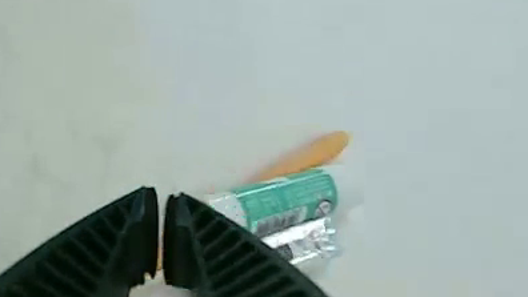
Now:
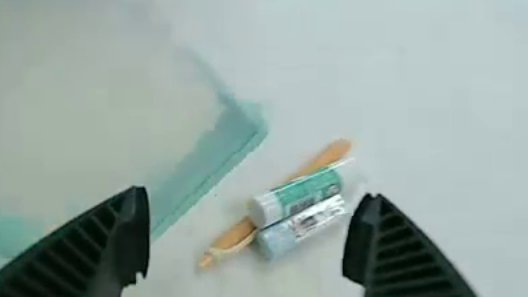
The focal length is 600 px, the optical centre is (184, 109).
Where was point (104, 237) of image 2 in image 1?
on the gripper
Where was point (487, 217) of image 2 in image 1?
[527, 285]
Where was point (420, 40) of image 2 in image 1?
[449, 22]
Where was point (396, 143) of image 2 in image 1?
[411, 153]
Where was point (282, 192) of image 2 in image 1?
[249, 198]
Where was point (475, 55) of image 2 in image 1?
[515, 56]
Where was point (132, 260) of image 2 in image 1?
on the gripper
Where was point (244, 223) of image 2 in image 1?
hidden
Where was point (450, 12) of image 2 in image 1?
out of view
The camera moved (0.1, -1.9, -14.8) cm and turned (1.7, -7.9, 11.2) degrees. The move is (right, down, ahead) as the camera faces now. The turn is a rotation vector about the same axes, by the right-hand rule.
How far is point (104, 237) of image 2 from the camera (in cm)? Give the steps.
In image 1: it moves with the camera, so can't triangulate
Depth: about 11.4 cm
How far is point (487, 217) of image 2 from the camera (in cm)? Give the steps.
In image 1: (527, 285)
Lens distortion: small
Corrected for the turn = (527, 285) rotated by (-1.7, 7.9, -11.2) degrees = (684, 237)
Disparity in x = 684 - 487 = 197 px
Pixels from centre = 684 - 184 = 500 px
Depth = (focal length * move right - pixels from centre * move ahead) / disparity = (600 * 0.1 - 500 * (-14.8)) / 197 = (60 - (-7400)) / 197 = 7460 / 197 = 37.9 cm
